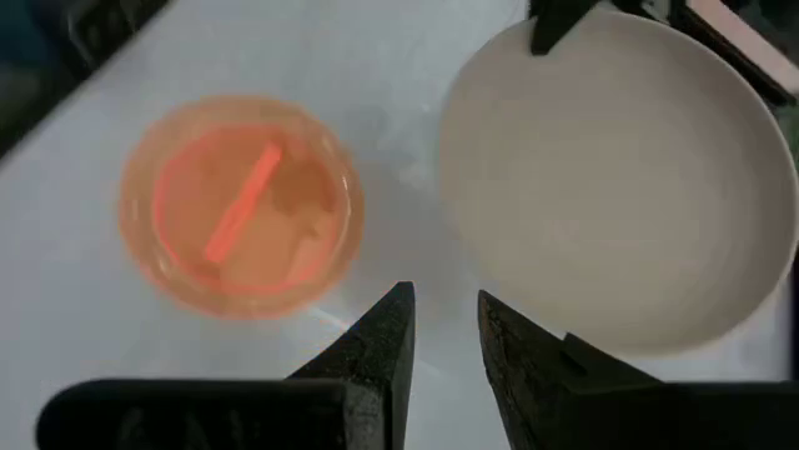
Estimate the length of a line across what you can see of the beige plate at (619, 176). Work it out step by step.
True size ≈ 20.0 cm
Opposite edges: (518, 25), (719, 335)
Apparent size = sqrt((719 - 518)^2 + (335 - 25)^2) = 369 px
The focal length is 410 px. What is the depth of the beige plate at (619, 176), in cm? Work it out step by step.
Distance from the camera = focal length * true size / apparent size = 410 * 20.0 / 369 = 22.2 cm
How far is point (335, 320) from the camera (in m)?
0.288
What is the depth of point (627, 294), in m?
0.226
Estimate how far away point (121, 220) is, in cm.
24.2
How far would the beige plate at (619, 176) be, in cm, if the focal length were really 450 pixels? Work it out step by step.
Distance from the camera = focal length * true size / apparent size = 450 * 20.0 / 369 = 24.4 cm
